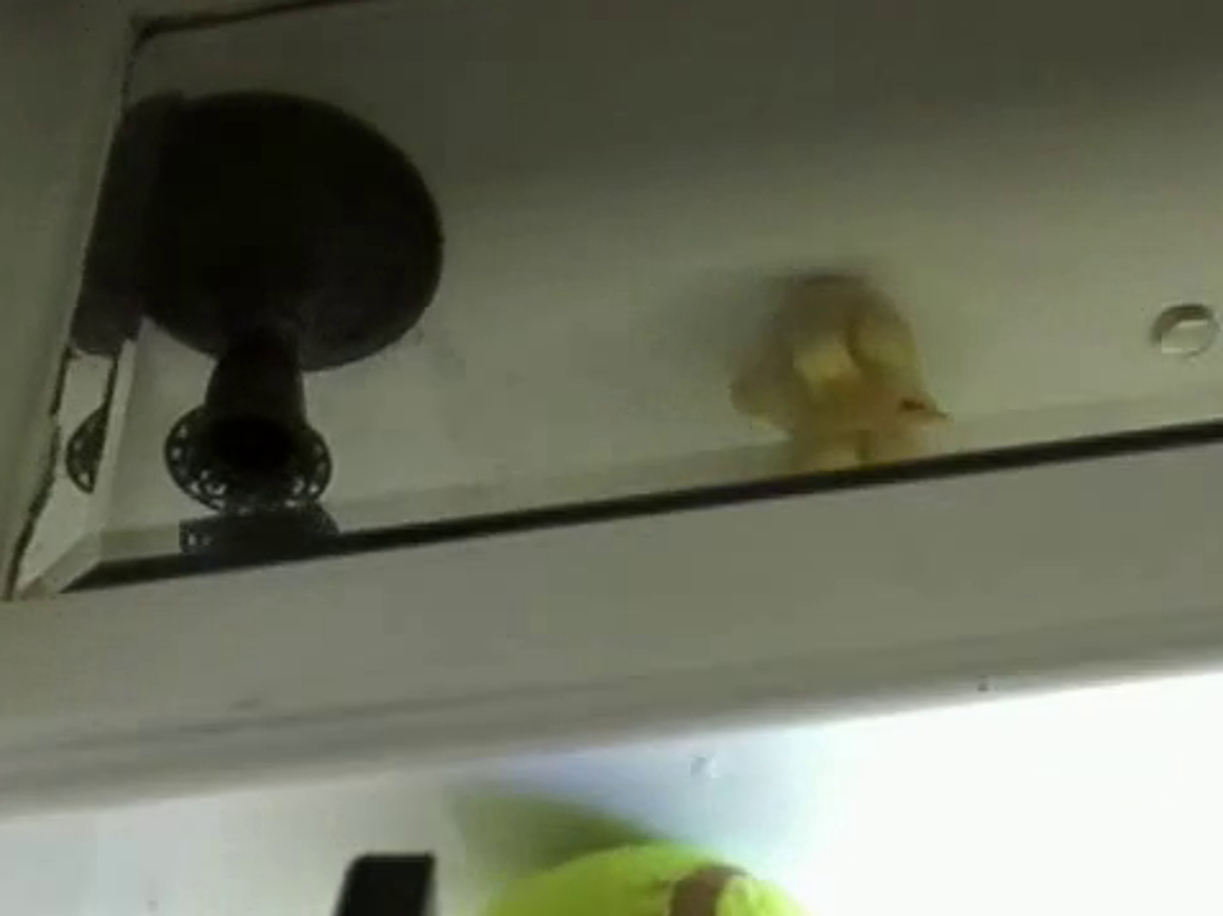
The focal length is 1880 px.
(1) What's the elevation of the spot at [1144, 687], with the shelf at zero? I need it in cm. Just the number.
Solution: 0.0
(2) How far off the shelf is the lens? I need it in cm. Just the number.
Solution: 15.7
